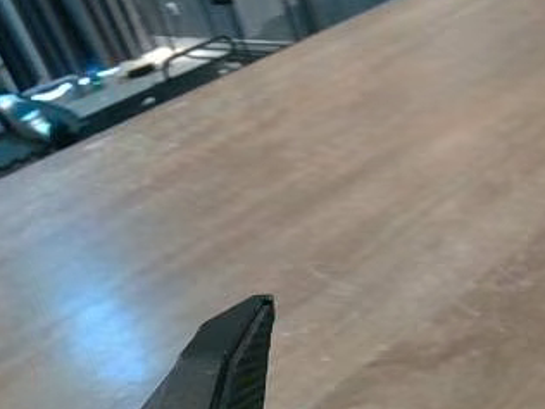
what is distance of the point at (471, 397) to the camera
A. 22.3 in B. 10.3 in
B
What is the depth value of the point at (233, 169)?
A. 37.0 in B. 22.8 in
B
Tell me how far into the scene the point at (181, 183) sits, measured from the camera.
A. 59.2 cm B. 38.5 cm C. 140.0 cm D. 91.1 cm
A
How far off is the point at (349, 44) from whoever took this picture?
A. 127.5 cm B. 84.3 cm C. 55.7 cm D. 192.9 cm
B
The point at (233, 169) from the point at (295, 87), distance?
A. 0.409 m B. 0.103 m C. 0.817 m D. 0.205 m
D
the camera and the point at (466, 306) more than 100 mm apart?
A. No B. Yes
B
